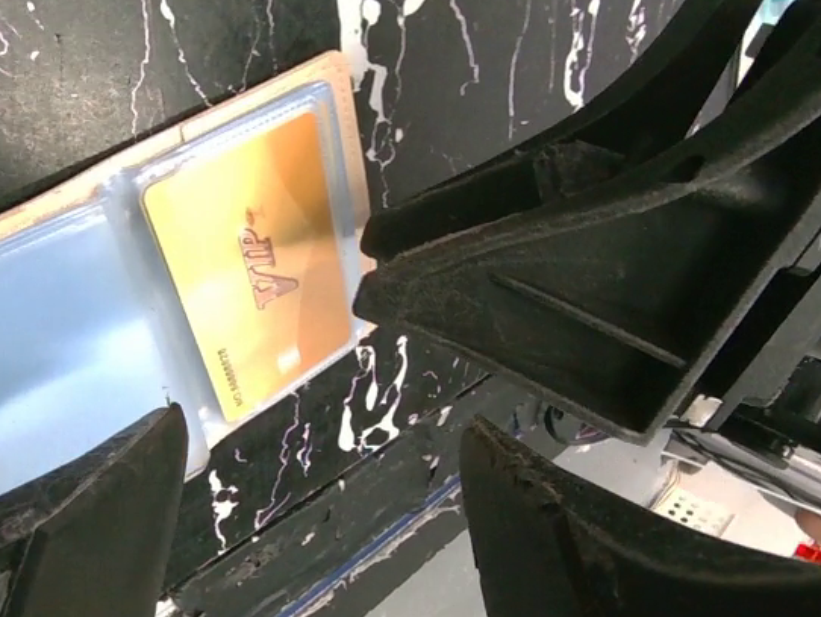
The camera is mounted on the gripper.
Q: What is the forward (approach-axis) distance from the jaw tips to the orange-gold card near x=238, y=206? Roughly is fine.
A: About 58 mm.
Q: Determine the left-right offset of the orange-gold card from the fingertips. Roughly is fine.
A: 22 mm left.
